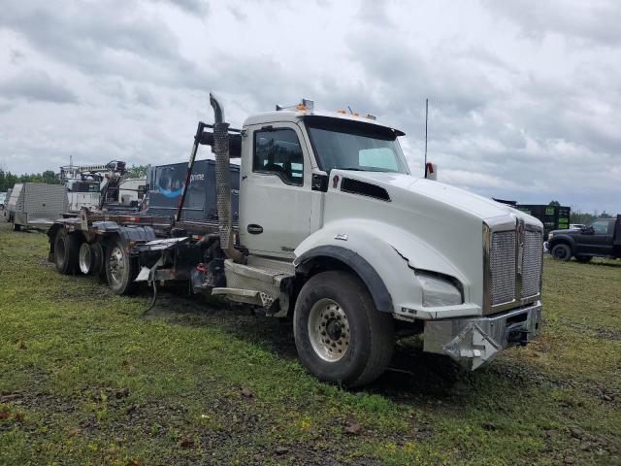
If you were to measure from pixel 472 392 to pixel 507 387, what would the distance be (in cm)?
47

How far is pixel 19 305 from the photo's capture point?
812cm

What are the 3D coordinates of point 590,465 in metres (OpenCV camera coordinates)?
(2.09, 1.73, 4.07)

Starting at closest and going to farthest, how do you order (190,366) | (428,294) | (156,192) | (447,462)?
(447,462)
(428,294)
(190,366)
(156,192)

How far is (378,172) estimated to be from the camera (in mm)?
6344

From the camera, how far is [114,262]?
31.1ft

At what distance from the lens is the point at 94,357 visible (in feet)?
19.1

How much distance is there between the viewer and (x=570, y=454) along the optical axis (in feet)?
13.9

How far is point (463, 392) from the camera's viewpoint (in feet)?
18.1

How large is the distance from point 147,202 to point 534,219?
309 inches

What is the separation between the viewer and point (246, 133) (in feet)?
22.9

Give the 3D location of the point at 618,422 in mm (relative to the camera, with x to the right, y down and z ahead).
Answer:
(2758, 1698, 4891)

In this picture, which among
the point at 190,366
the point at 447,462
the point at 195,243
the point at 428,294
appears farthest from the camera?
the point at 195,243

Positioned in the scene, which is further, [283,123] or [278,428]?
[283,123]

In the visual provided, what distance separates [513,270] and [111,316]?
17.7ft

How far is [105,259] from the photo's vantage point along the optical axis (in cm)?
995

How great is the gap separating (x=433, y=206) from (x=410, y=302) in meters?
0.97

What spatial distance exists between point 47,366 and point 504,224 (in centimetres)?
467

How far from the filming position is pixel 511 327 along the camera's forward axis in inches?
206

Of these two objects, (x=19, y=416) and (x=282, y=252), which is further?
(x=282, y=252)

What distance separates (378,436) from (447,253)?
5.70ft

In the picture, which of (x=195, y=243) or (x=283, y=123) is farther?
(x=195, y=243)

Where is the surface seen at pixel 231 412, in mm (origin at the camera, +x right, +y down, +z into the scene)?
(-671, 1518, 4633)
